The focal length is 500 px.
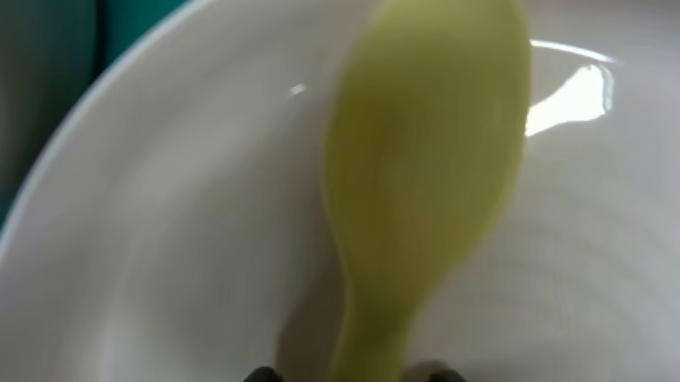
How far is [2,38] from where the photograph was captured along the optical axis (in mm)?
69

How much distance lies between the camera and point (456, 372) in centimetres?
8.7

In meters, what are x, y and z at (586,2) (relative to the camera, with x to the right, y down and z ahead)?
(0.040, -0.030, 0.080)

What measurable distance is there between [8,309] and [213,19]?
60 mm

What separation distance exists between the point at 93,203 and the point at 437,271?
6.1 centimetres

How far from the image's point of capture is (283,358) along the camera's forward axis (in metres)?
0.10

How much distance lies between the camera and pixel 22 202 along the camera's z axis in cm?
8.0

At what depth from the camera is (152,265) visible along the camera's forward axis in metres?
0.09

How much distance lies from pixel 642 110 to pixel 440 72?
0.118 feet

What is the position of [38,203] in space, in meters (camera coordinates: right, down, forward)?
(-0.048, 0.002, 0.080)

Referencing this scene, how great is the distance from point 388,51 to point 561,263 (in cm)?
4.9

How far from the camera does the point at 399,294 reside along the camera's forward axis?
3.61 inches

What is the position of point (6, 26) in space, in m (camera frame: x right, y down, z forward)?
(-0.046, -0.022, 0.070)

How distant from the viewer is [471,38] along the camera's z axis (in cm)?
8.3

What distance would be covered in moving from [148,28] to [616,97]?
0.09 meters

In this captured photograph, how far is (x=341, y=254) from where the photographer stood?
0.09m

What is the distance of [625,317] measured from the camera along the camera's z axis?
91 millimetres
